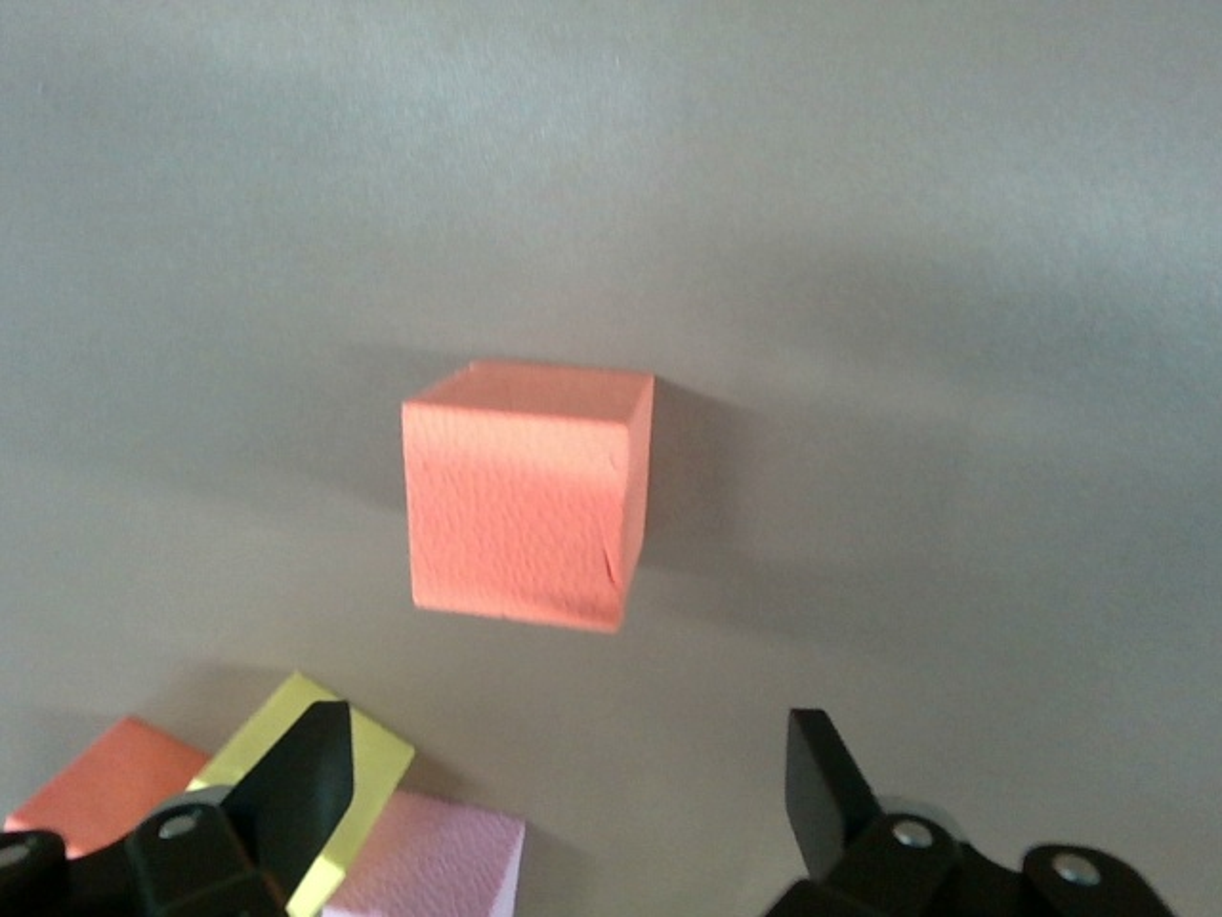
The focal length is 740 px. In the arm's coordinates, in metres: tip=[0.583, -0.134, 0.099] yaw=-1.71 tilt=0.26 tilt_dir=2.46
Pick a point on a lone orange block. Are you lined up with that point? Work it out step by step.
Lone orange block: at (526, 493)
Where the gripper would land: (600, 643)
Gap right in the picture ~ -0.018 m
Gap up in the picture ~ 0.044 m
Picture right, in the arm's axes = (cos(yaw), sin(yaw)) = (cos(-1.71), sin(-1.71)) = (-0.139, -0.990)
Picture up, in the arm's axes = (-sin(yaw), cos(yaw)) = (0.990, -0.139)
Move = gap right * picture right + gap up * picture up = -0.018 * (-0.139, -0.990) + 0.044 * (0.990, -0.139) = (0.046, 0.012) m
New position = tip + move = (0.583, -0.134) + (0.046, 0.012) = (0.629, -0.122) m
Length of the move = sqrt(0.046**2 + 0.012**2) = 0.048 m
Lined up (within 0.02 m)? 0.048 >= 0.02, so no
